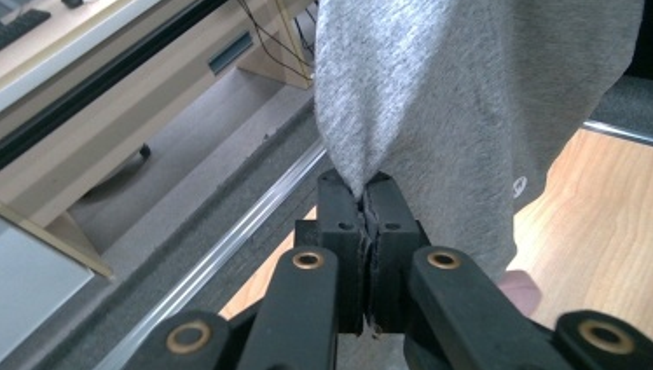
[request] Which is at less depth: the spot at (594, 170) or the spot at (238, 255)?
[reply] The spot at (594, 170).
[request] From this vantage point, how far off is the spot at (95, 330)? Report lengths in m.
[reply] 1.3 meters.
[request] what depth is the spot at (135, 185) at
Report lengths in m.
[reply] 1.7 meters.
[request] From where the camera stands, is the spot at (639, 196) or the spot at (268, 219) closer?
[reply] The spot at (639, 196).
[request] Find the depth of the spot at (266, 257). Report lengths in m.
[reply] 1.3 meters.
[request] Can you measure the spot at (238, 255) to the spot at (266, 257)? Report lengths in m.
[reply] 0.1 meters.
